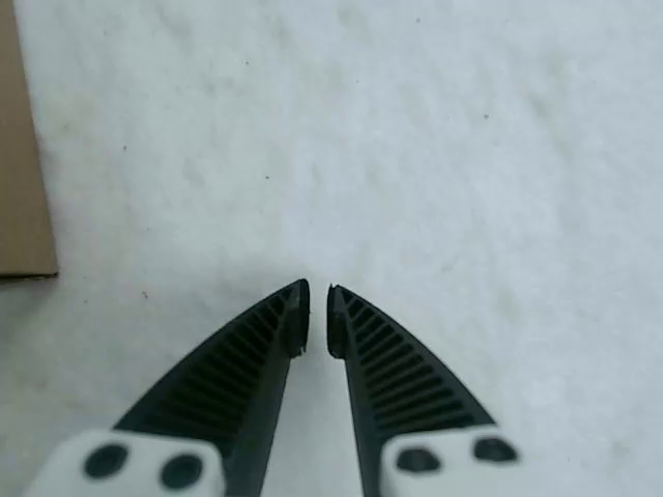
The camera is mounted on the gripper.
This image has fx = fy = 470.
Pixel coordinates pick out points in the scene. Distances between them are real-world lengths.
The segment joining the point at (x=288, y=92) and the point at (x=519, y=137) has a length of four inches.
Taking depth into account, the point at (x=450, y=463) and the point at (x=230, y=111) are six inches apart.
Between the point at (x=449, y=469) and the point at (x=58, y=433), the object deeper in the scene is the point at (x=58, y=433).
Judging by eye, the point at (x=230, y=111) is seven inches from the camera.
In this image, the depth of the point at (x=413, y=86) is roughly eight inches.
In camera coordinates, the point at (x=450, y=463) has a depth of three inches.
